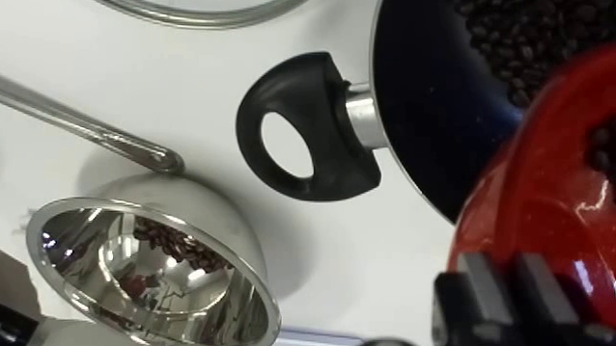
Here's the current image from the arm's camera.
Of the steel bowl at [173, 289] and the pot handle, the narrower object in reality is the pot handle.
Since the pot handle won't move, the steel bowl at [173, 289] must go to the right in the image to meet it.
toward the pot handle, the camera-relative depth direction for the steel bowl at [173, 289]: closer
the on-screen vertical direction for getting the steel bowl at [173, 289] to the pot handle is up
